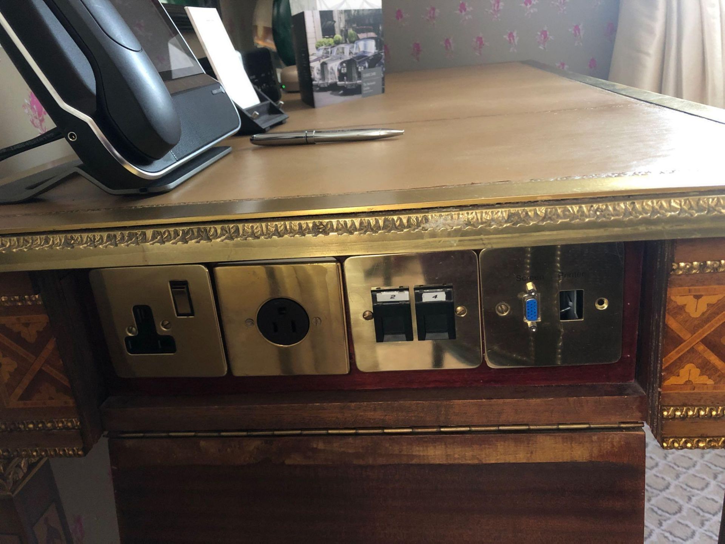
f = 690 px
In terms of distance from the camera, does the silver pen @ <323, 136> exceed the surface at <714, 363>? yes
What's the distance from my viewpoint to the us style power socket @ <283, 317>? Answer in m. 0.453
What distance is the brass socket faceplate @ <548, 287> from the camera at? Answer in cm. 43.3
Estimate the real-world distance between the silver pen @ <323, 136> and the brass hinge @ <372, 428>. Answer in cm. 26.0
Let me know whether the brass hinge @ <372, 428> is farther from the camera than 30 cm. yes
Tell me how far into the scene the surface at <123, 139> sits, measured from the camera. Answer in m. 0.434
